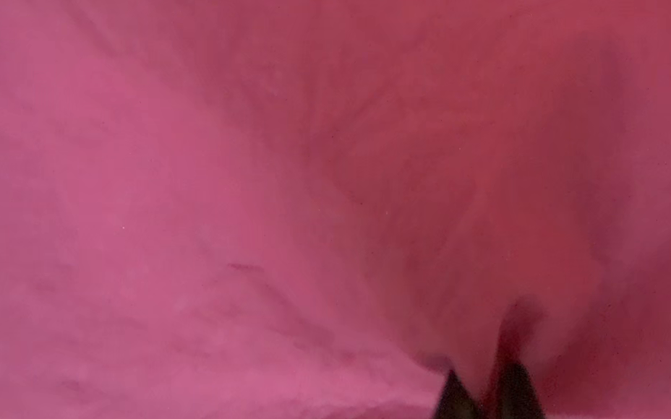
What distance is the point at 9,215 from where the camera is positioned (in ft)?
0.431

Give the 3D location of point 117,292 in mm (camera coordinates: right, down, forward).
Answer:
(-44, 15, 130)

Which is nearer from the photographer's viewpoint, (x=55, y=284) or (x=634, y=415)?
(x=634, y=415)

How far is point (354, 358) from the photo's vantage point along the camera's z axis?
0.120 metres

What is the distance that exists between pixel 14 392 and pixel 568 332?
0.121 meters

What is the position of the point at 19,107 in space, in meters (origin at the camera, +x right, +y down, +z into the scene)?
(-0.062, -0.022, 0.124)

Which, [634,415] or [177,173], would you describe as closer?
[634,415]

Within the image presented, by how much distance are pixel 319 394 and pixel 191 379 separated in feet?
0.091

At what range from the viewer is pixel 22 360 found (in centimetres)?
13.8

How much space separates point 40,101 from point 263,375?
0.072 metres

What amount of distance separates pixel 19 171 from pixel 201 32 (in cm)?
4.7

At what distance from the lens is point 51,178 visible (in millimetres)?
128

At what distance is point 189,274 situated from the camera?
4.95 inches

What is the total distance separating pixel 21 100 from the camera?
124 mm

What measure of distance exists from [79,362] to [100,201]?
0.108 feet

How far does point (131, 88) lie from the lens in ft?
0.385

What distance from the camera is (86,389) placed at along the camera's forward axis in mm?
135

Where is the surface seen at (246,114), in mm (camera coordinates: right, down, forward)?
(-18, -20, 115)

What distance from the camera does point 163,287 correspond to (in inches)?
5.02

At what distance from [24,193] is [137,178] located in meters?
0.023
